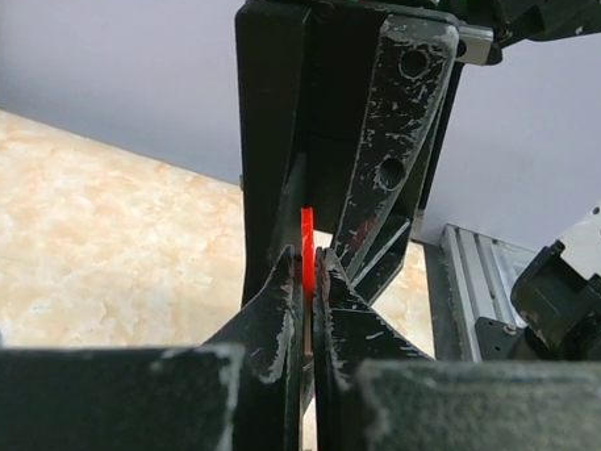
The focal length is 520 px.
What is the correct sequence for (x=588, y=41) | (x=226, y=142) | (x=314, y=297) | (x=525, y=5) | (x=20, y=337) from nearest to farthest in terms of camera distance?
(x=314, y=297)
(x=525, y=5)
(x=20, y=337)
(x=588, y=41)
(x=226, y=142)

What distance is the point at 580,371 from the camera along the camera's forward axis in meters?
0.034

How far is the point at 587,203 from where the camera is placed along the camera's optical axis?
2.343 feet

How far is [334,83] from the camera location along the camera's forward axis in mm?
161

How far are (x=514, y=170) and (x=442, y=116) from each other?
583 millimetres

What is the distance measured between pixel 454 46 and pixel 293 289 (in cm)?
8.0

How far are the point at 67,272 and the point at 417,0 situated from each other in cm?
42.8

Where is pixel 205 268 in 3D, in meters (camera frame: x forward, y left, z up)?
(0.535, 0.097, -0.044)

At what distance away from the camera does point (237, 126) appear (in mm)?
737

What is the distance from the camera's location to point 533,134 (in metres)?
0.679

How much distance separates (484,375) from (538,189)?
2.484ft

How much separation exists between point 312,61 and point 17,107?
773 millimetres

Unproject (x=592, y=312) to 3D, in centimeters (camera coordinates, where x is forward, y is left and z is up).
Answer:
(40.0, -22.8, -6.8)

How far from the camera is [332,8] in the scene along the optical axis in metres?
0.147

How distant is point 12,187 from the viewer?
1.847 feet

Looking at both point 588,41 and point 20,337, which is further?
point 588,41

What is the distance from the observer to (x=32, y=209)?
53.9cm

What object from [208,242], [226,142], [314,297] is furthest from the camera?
[226,142]

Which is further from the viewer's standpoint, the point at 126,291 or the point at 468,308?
the point at 468,308

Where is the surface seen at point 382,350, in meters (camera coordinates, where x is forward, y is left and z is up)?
(0.082, -0.013, -0.019)

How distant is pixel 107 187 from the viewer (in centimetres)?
61.3

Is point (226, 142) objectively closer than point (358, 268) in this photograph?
No

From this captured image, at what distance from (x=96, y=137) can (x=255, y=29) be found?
0.706m
